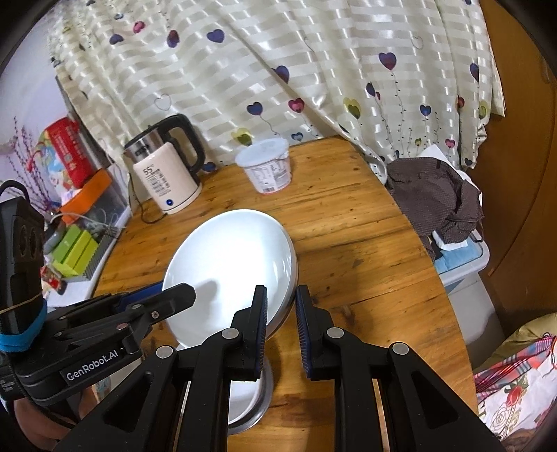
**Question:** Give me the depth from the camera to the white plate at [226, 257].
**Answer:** 17.4 cm

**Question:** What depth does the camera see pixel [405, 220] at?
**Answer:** 30.1 cm

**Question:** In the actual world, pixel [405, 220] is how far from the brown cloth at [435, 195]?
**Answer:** 34.6 cm

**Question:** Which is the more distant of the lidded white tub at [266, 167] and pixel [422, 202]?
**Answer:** pixel [422, 202]

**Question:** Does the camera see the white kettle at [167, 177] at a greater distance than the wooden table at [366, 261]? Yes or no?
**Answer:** yes

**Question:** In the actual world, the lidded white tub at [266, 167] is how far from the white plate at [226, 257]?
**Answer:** 27.4 cm

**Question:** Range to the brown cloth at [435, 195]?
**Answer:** 50.3 cm

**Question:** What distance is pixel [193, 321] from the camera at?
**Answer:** 15.0 cm

